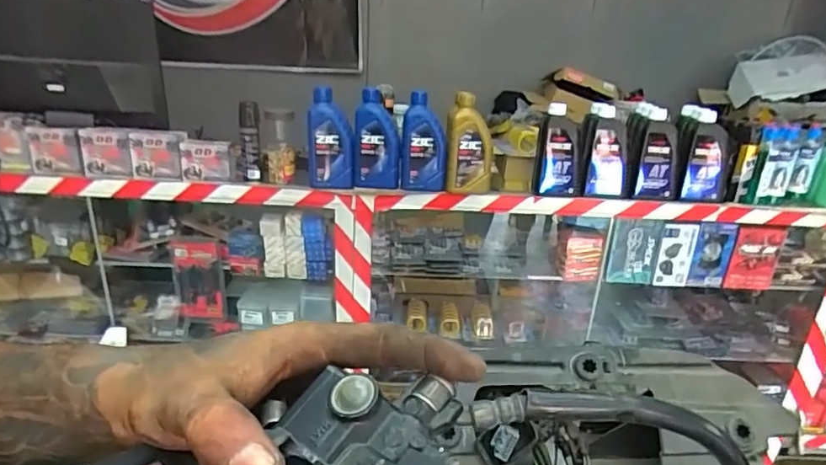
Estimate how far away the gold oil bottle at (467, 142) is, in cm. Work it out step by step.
Edge pixels: (471, 93), (469, 193)
True size ≈ 25.0 cm
Size in pixels = √((471 - 469)² + (193 - 93)²) = 100 px
Focal length ≈ 550 px
Distance from the camera = focal length · true size / size in pixels = 550 · 25.0 / 100 = 137.5 cm
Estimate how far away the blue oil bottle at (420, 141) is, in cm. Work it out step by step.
Edge pixels: (423, 91), (423, 192)
True size ≈ 25.1 cm
Size in pixels = 192 - 91 = 101 px
Distance from the camera = focal length · true size / size in pixels = 550 · 25.1 / 101 = 136.7 cm
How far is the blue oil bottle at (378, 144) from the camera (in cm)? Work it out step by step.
Edge pixels: (376, 87), (376, 189)
True size ≈ 25.6 cm
Size in pixels = 189 - 87 = 102 px
Distance from the camera = focal length · true size / size in pixels = 550 · 25.6 / 102 = 138.0 cm
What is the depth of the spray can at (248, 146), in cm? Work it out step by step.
Edge pixels: (247, 100), (251, 182)
True size ≈ 20.9 cm
Size in pixels = √((251 - 247)² + (182 - 100)²) = 82 px
Distance from the camera = focal length · true size / size in pixels = 550 · 20.9 / 82 = 140.2 cm
